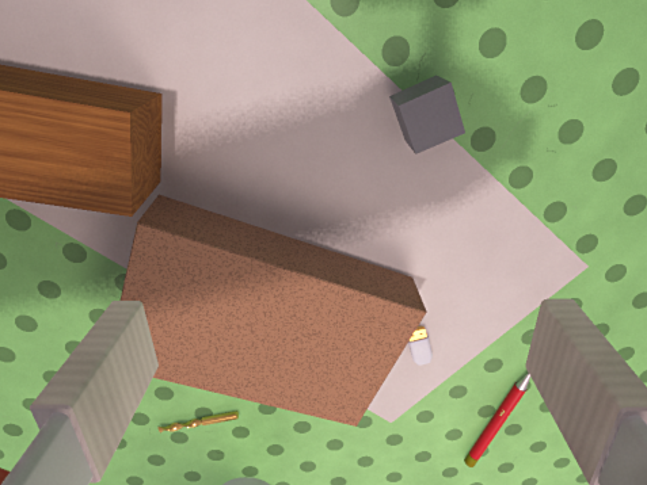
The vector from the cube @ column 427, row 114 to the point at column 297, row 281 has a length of 123 mm.
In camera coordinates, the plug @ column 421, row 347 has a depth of 346 mm.
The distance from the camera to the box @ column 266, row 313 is 281 mm.
